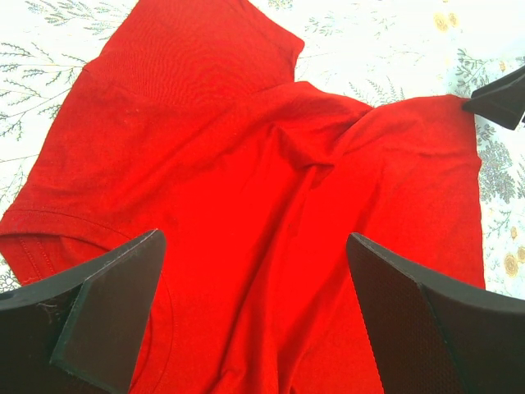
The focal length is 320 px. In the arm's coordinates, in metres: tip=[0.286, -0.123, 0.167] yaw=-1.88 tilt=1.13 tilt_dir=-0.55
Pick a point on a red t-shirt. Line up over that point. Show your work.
Red t-shirt: at (186, 135)
Spot straight below the gripper: (176, 250)
Gap right in the picture: about 0.000 m
Gap up in the picture: about 0.104 m
Picture right, in the arm's axes = (cos(yaw), sin(yaw)) = (cos(-1.88), sin(-1.88)) = (-0.304, -0.953)
Picture up, in the arm's axes = (-sin(yaw), cos(yaw)) = (0.953, -0.304)
Move = gap right * picture right + gap up * picture up = 0.000 * (-0.304, -0.953) + 0.104 * (0.953, -0.304) = (0.099, -0.032) m
New position = tip + move = (0.286, -0.123) + (0.099, -0.032) = (0.385, -0.155) m
Distance to move = sqrt(0.099^2 + (-0.032)^2) = 0.104 m
Lined up before moving (within 0.02 m)? 0.104 >= 0.02, so no
